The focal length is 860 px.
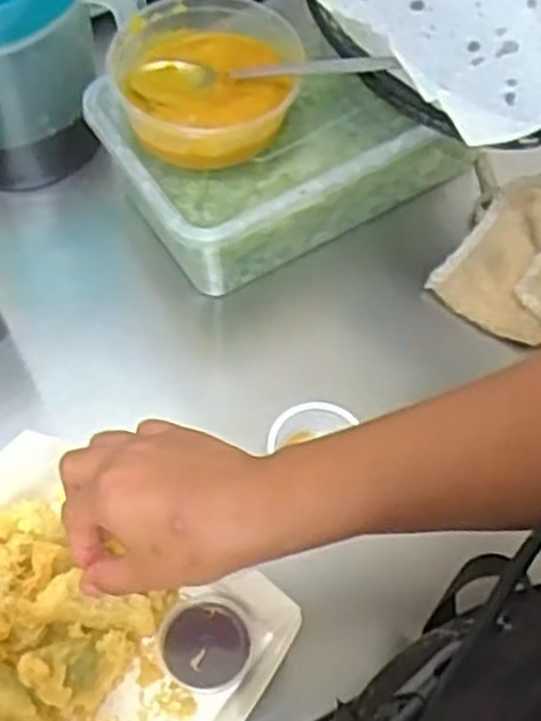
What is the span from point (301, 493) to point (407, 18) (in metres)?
0.35

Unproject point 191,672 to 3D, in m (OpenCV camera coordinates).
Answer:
(-0.039, 0.156, 0.420)

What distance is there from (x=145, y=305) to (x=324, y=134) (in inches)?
6.37

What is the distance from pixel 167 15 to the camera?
0.56m

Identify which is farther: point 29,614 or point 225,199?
point 225,199

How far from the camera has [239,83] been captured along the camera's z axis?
532 millimetres

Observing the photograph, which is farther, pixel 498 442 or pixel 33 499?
pixel 33 499

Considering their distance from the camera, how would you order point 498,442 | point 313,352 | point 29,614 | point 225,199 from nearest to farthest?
point 498,442 → point 29,614 → point 225,199 → point 313,352

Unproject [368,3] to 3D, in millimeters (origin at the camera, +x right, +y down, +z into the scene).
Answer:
(61, -224, 576)

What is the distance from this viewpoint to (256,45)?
1.794 feet

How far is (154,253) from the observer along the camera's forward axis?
0.59m

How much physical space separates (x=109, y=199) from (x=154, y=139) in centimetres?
10.3

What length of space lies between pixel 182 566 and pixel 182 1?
1.191 feet

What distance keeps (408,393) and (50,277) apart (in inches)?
10.49

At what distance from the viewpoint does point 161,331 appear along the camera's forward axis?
594 mm

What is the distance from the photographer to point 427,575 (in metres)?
0.51

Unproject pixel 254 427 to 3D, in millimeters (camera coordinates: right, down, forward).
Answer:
(-11, 47, 601)

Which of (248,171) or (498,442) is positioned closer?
(498,442)

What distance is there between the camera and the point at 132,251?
1.981 feet

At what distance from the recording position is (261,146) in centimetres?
52.7

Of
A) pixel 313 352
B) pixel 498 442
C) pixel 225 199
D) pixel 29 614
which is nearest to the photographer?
pixel 498 442

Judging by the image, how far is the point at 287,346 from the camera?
0.60 metres

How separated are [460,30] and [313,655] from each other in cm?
40.4
